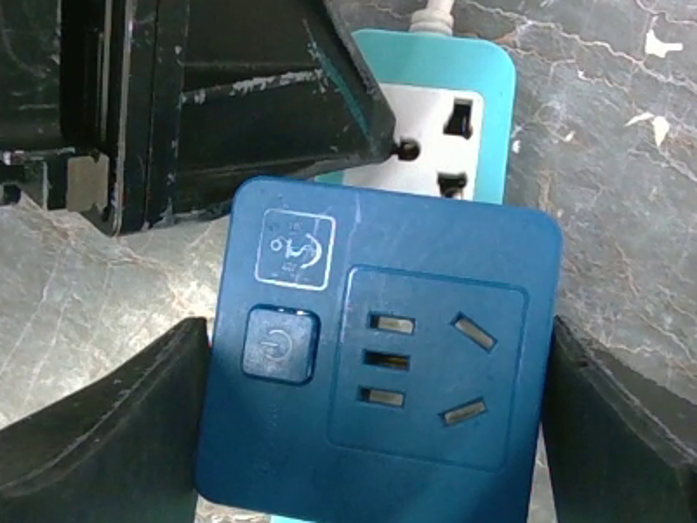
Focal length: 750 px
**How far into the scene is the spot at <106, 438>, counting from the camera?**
Approx. 90 millimetres

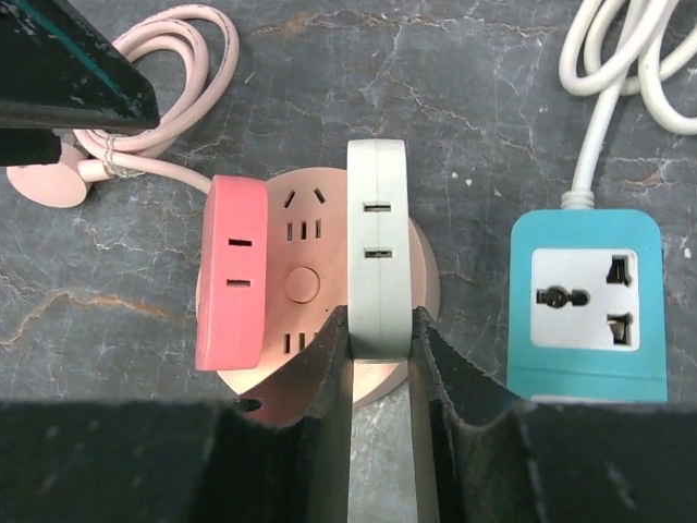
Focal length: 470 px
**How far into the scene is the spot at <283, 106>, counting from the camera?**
Approx. 248 millimetres

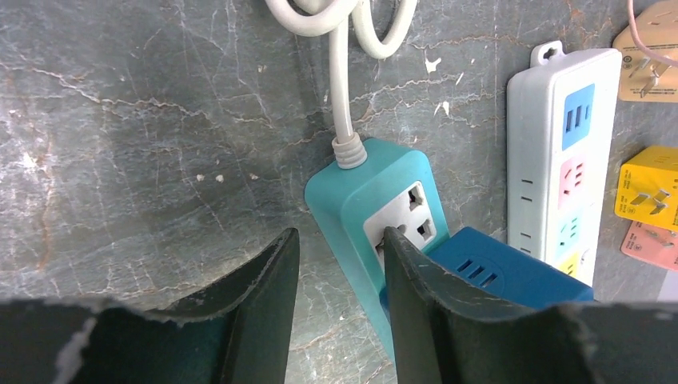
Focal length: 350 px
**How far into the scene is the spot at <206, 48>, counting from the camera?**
Approx. 120 millimetres

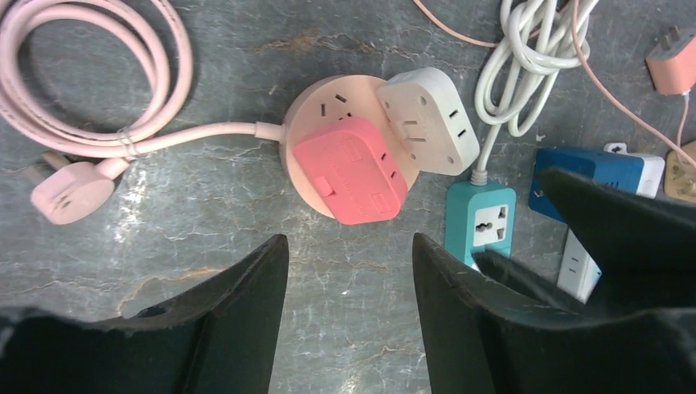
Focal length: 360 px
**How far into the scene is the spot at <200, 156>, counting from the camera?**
Approx. 236 millimetres

